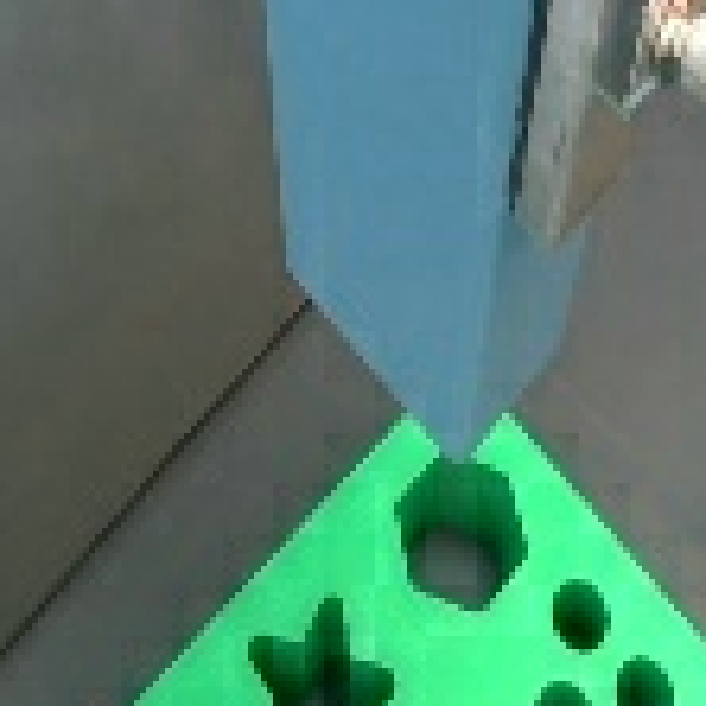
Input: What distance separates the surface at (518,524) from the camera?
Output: ~412 millimeters
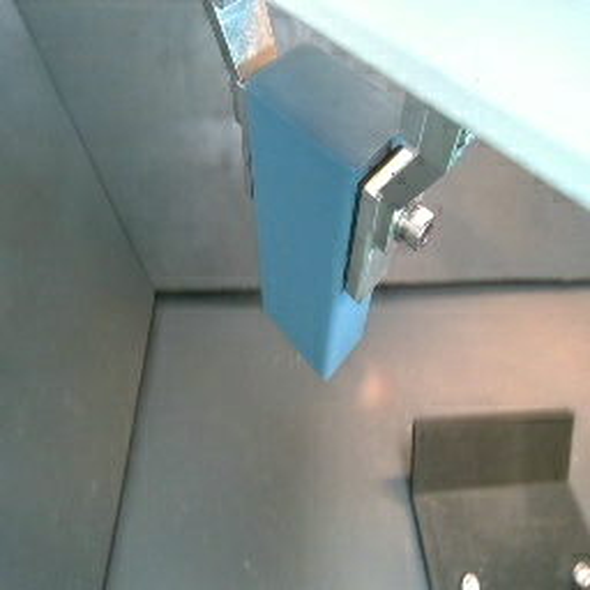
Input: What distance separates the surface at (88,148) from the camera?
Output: ~324 millimeters
